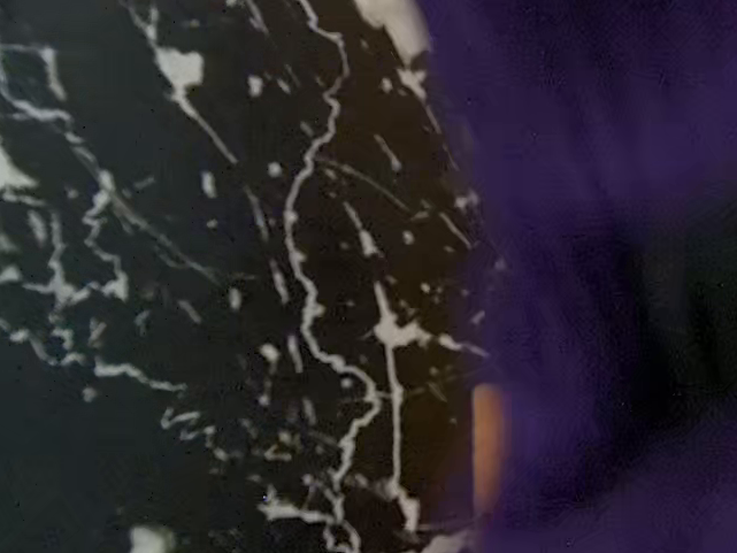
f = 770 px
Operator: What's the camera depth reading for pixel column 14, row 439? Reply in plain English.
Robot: Its depth is about 12.0 centimetres.
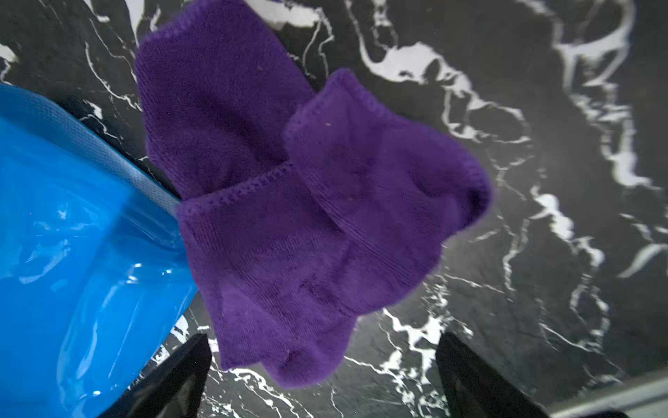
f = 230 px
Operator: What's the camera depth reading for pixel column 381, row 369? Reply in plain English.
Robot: Its depth is about 16.9 centimetres.
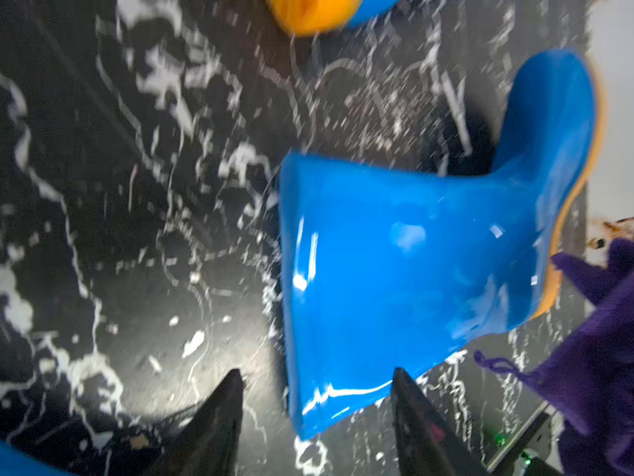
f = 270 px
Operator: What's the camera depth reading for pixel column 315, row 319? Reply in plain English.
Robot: Its depth is about 16.3 centimetres.
